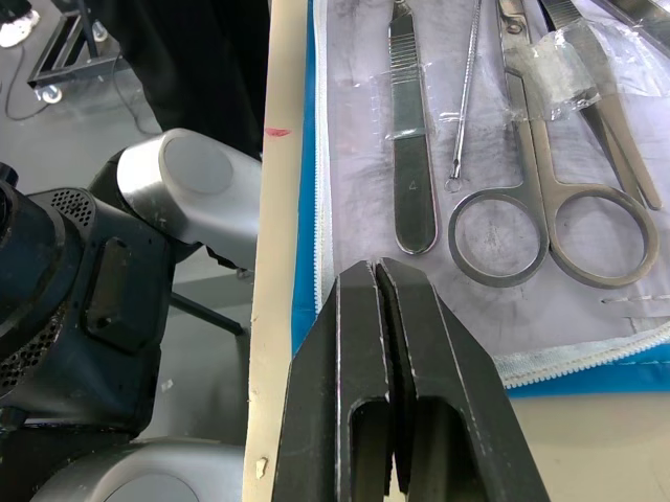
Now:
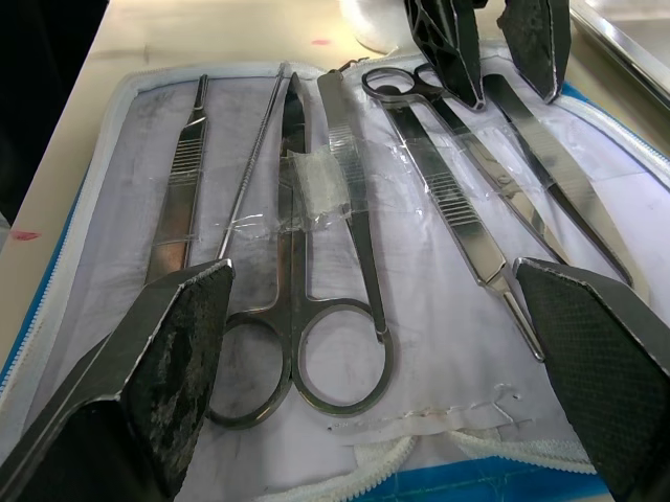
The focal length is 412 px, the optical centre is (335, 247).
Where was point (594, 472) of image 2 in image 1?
out of view
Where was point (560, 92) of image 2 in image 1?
out of view
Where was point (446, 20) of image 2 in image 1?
out of view
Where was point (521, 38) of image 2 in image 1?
out of view
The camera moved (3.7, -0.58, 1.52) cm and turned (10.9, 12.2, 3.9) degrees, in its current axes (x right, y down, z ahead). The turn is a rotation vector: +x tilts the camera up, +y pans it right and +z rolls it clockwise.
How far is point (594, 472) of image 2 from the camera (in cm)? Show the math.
Match in image 1: out of view, so can't triangulate
Estimated depth ≈ 7.1 cm
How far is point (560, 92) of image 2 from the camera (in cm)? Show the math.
Match in image 1: out of view, so can't triangulate
Estimated depth ≈ 14.6 cm
